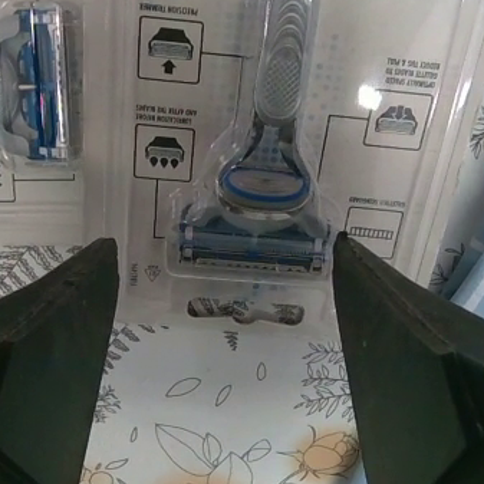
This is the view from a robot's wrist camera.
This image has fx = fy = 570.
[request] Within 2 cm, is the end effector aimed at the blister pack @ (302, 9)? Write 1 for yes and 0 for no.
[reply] 0
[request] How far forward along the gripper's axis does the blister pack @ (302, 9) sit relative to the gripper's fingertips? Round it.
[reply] 4 cm
